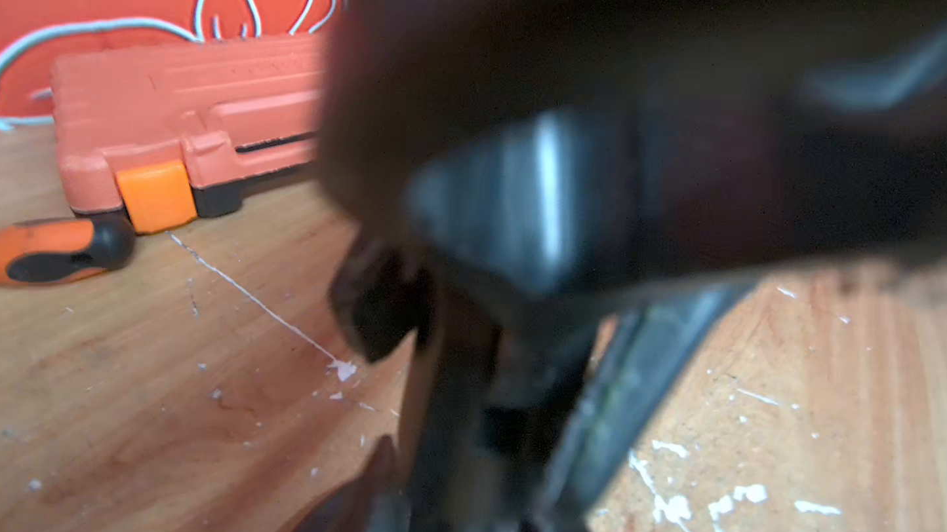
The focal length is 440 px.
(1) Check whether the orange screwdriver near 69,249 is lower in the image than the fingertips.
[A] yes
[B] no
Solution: B
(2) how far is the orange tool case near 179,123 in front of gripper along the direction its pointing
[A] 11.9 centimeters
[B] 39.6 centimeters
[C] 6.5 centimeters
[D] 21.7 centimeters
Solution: D
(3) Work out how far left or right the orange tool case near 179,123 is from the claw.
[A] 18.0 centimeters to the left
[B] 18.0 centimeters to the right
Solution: A
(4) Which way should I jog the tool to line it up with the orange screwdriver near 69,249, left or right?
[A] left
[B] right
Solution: A
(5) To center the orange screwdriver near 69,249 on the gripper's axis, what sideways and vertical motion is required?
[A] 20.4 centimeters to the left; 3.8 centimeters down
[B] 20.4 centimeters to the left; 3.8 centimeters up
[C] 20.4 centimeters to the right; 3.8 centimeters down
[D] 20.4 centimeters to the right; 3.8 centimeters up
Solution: A
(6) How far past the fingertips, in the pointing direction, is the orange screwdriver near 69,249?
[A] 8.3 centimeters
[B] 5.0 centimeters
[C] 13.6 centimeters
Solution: C
